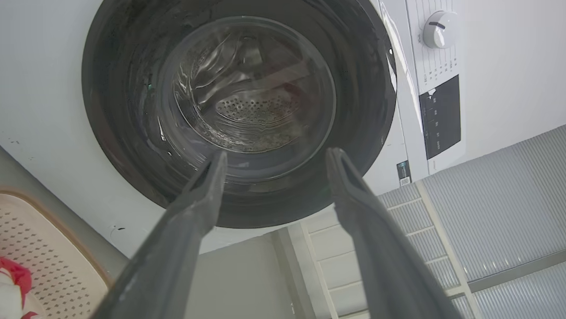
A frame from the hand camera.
Of the spot at pixel x=557, y=226 and the spot at pixel x=96, y=255, which is a longer way from the camera?
the spot at pixel x=557, y=226

Depth comparison between the spot at pixel x=58, y=201 and the spot at pixel x=230, y=88: which is farther?
the spot at pixel x=230, y=88

Straight-line distance, the spot at pixel x=96, y=255 to the spot at pixel x=557, y=226, in cm?
approx. 236.0 centimeters

Of the spot at pixel x=360, y=3 and the spot at pixel x=115, y=228, which has the smaller depth?
the spot at pixel x=360, y=3

